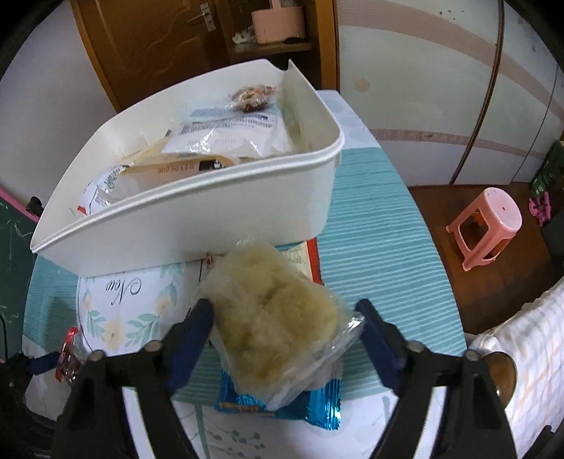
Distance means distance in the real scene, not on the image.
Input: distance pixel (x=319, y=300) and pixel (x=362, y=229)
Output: Around 105 millimeters
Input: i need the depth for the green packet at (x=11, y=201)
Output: This photo doesn't show any green packet.
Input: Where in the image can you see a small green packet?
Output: I can't spot any small green packet.
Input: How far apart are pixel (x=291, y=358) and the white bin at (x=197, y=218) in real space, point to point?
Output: Around 90 millimeters
